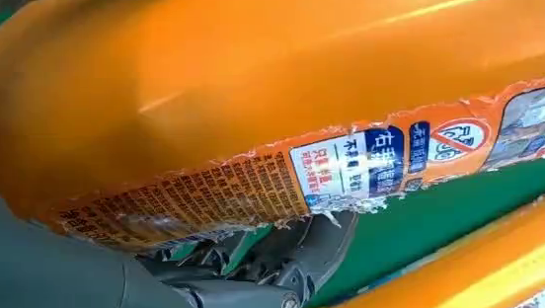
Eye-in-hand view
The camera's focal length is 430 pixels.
I'd like the distance from the camera to the bottle at pixel x=312, y=79. [meters]

0.093

I'd like the distance from the camera to point x=236, y=47. [meters]

0.093

I'd like the distance from the camera to point x=276, y=53. [meters]

0.092

